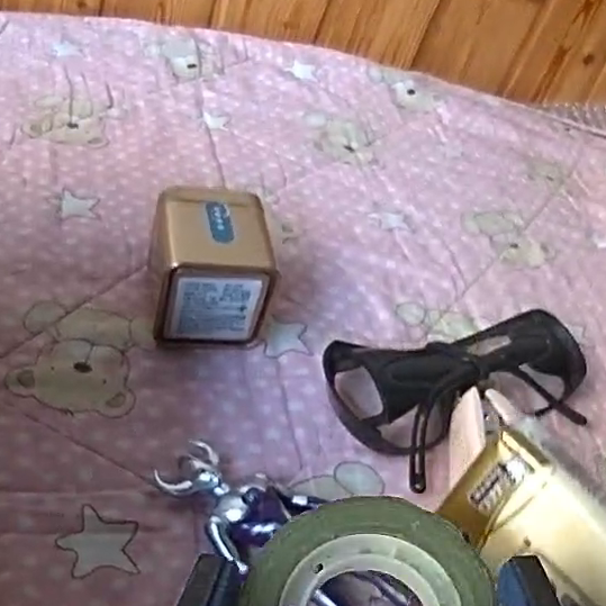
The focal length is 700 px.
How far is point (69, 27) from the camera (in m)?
0.430
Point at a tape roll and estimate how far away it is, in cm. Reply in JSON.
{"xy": [374, 533], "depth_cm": 12.9}
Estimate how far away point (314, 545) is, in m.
0.126
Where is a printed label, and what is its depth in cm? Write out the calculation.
Location: (206, 305)
Edge pixels: (172, 308), (258, 308)
Size in the image = 258 - 172 = 86 px
Actual size: about 3.5 cm
Depth = focal length * actual size / size in the image = 700 * 3.5 / 86 = 28.5 cm
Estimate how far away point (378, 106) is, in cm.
50.5
